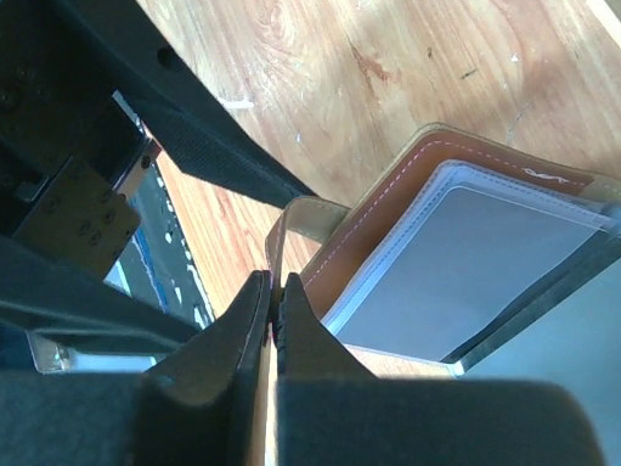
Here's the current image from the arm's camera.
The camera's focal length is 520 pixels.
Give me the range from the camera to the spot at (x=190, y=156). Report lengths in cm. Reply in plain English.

Relative to the camera, the spot at (x=190, y=156) sits at a depth of 20.2cm.

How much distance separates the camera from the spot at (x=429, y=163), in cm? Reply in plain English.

The depth of the spot at (x=429, y=163) is 13.6cm.

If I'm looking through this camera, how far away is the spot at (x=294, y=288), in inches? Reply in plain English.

Looking through the camera, the spot at (x=294, y=288) is about 5.0in away.

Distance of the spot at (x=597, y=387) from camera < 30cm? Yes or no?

yes

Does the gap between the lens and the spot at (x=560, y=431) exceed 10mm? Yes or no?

yes

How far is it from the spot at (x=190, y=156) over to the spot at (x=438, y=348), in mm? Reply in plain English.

Measured in 3D, the distance from the spot at (x=190, y=156) to the spot at (x=438, y=348) is 118mm.

